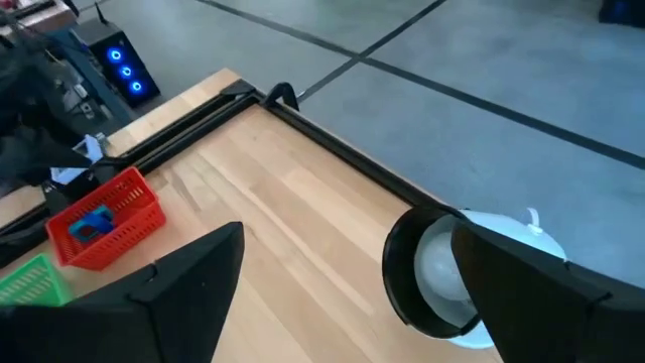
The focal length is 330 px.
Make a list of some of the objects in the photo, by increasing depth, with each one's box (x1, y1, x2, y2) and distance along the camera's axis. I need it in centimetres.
- green plastic basket: [0, 254, 72, 307]; 47.5 cm
- blue plastic object: [69, 206, 114, 243]; 50.6 cm
- red plastic basket: [46, 167, 166, 270]; 56.5 cm
- black computer tower: [74, 18, 160, 107]; 213.3 cm

